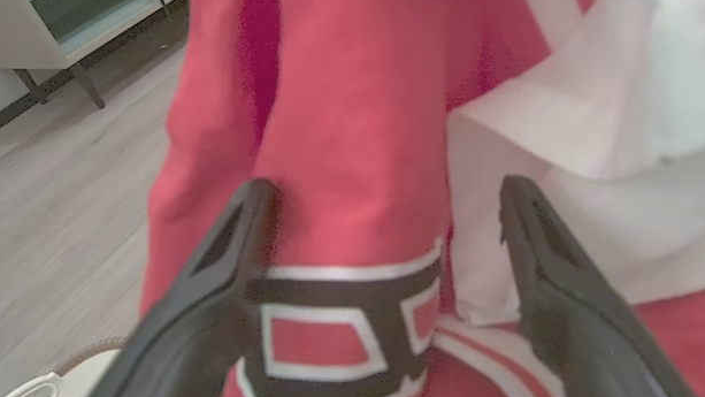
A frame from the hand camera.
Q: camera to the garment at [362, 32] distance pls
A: Approx. 0.088 m
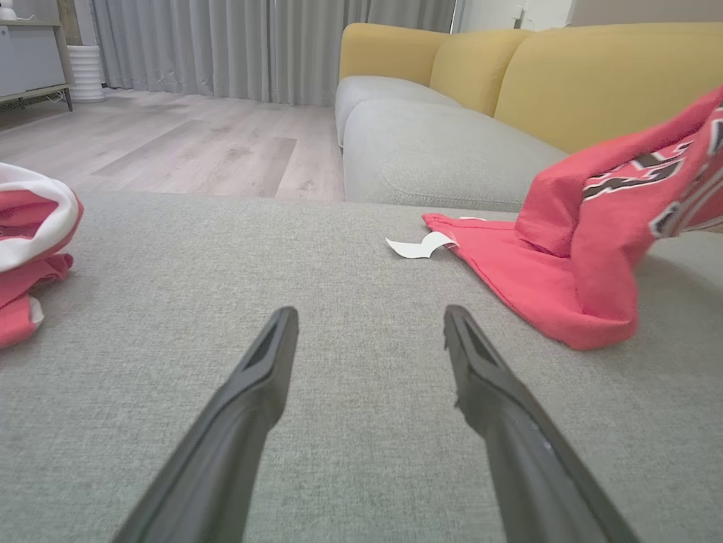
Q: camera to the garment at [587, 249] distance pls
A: Approx. 0.228 m
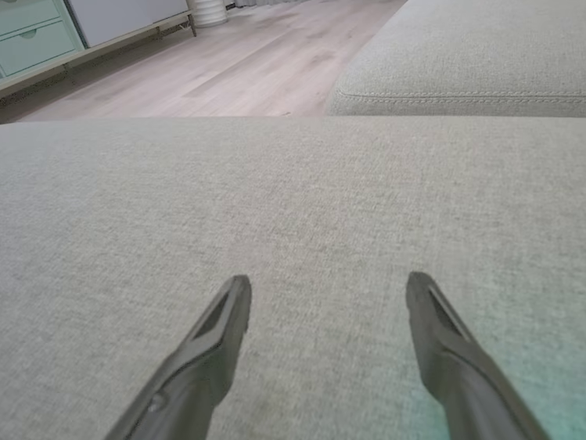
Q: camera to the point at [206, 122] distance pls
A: Approx. 0.318 m
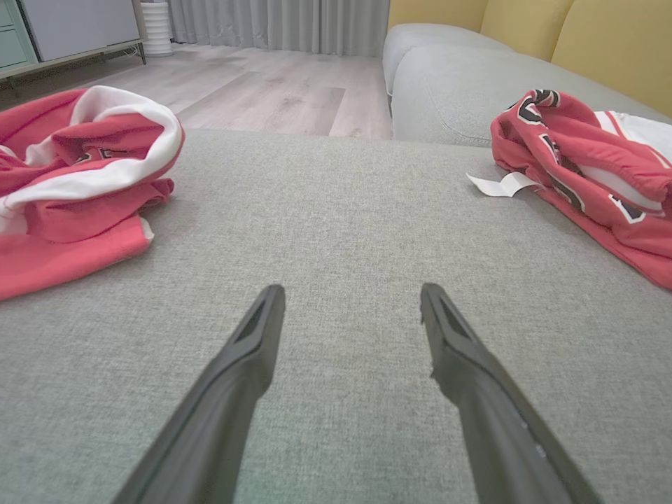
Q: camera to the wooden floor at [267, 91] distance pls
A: Approx. 2.050 m
